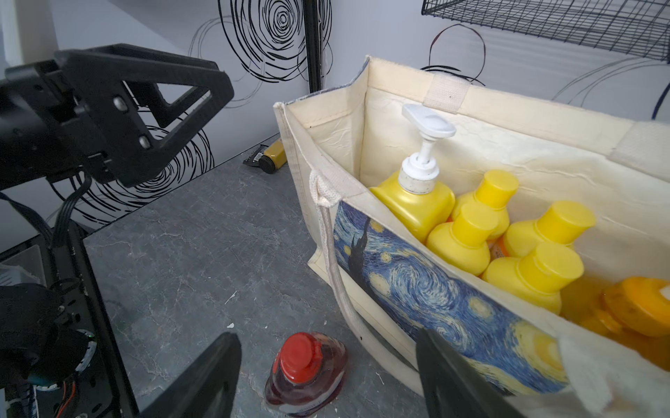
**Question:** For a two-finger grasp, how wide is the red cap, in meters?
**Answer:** approximately 0.030 metres

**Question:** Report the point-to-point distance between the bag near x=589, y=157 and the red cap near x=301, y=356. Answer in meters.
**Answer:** approximately 0.270 metres

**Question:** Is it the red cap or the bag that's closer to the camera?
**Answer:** the red cap

